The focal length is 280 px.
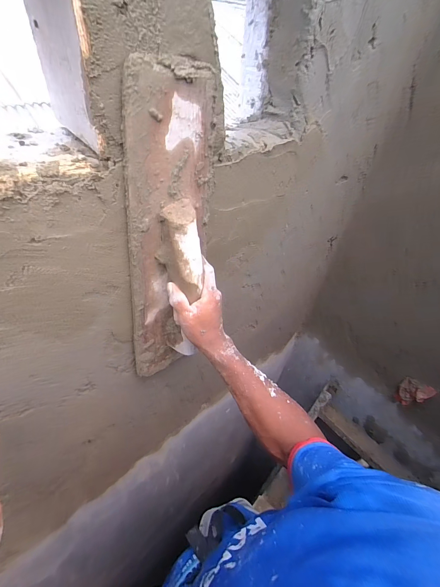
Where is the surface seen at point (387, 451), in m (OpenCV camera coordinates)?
(0.657, 0.616, 1.112)

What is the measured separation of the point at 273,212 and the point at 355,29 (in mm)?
302

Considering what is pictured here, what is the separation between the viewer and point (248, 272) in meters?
0.628

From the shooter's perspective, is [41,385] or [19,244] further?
[41,385]

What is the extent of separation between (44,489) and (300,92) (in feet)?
2.886

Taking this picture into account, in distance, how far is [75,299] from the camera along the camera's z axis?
358 mm

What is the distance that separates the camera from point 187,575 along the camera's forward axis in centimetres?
44.9

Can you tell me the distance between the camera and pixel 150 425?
2.487ft

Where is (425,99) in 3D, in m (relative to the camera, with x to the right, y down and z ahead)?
(0.436, -0.413, 0.604)

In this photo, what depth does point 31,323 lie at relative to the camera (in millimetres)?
338

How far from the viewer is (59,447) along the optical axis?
52.0 cm

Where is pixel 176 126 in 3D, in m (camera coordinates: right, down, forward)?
(-0.048, -0.184, 0.314)

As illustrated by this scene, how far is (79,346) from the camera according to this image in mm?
413

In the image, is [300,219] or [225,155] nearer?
[225,155]

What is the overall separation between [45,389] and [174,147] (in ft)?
1.244

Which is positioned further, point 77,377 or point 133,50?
point 77,377

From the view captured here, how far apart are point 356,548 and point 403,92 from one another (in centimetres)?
79.6

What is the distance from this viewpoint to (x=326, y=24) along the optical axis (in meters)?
0.420

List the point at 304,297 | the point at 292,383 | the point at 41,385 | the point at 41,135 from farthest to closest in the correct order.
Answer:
the point at 292,383 > the point at 304,297 > the point at 41,385 > the point at 41,135

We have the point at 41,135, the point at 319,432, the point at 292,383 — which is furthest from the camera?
the point at 292,383

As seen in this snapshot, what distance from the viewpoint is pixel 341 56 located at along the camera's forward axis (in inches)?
18.24

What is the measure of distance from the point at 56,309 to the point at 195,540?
0.453m

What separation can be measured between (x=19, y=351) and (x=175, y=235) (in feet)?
0.783
